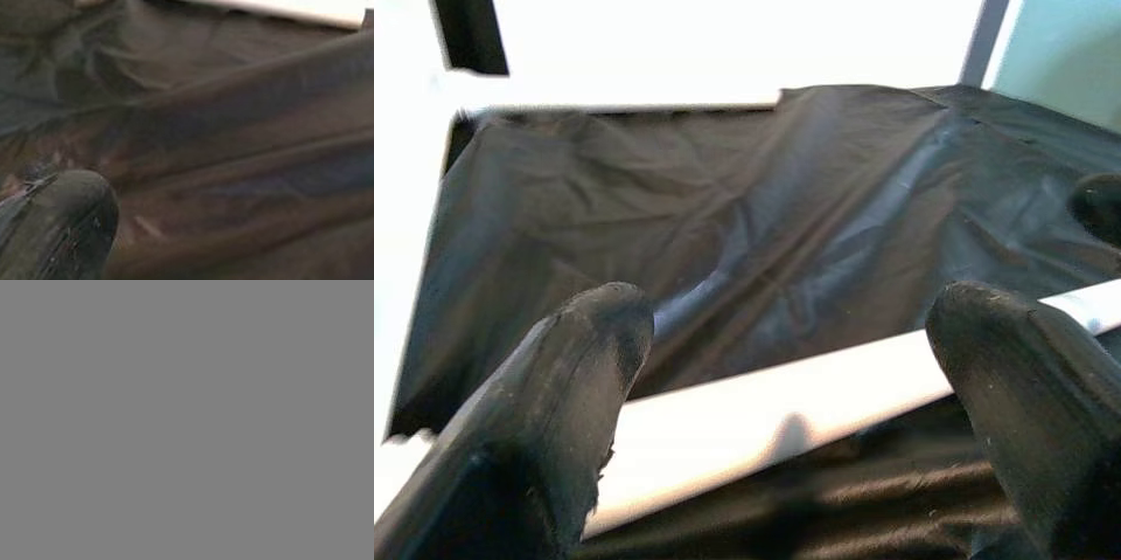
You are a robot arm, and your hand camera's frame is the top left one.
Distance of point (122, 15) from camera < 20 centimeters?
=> no
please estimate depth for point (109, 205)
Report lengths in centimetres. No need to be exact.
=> 9 centimeters
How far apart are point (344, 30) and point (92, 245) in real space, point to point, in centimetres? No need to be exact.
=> 51 centimeters
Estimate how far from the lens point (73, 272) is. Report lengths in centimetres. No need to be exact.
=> 8 centimeters
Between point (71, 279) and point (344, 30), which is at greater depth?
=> point (344, 30)
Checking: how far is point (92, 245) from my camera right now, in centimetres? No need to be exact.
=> 9 centimeters
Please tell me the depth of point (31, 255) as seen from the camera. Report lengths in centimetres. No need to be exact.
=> 7 centimeters
